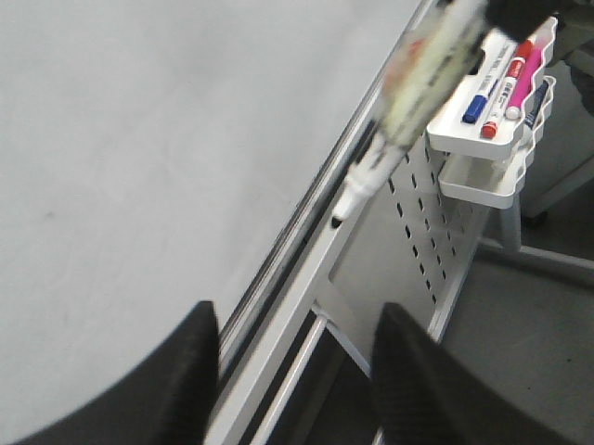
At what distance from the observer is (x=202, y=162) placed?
234 mm

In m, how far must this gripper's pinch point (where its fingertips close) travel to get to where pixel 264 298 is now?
0.181

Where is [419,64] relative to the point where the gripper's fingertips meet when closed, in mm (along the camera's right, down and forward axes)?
(39, -78, 30)

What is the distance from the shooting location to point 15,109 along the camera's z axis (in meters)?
0.161

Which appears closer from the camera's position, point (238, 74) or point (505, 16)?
point (505, 16)

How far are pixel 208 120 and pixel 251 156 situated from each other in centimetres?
4.0

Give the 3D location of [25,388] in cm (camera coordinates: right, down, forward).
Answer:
(-10.8, 7.3, 18.3)

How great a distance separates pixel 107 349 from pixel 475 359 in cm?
90.1

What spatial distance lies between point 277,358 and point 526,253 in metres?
1.022

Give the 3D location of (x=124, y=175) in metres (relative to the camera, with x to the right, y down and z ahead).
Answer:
(-0.075, -0.012, 0.200)

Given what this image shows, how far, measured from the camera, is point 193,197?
0.234 m

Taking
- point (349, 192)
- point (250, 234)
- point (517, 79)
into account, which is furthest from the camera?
point (517, 79)

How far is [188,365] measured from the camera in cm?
9.4

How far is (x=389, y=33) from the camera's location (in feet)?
1.217

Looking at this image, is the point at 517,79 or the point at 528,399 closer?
the point at 517,79

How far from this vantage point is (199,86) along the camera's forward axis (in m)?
0.223

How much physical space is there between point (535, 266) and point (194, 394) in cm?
106.4

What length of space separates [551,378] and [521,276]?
0.220m

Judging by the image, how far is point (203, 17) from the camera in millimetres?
218

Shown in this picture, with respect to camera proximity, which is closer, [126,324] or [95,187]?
[95,187]

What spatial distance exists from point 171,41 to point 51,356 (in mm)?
143

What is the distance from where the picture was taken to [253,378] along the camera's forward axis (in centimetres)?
7.7

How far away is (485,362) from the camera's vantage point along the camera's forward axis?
3.070 ft

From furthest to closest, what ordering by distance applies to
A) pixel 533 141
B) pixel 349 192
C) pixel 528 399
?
1. pixel 528 399
2. pixel 533 141
3. pixel 349 192

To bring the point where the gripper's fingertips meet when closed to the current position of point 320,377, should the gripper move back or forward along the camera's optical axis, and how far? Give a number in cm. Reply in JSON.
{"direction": "back", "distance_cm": 3.8}

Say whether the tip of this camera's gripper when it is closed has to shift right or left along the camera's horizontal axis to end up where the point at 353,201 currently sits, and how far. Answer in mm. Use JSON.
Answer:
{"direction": "right", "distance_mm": 21}

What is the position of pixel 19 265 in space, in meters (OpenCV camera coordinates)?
(-0.104, 0.023, 0.172)
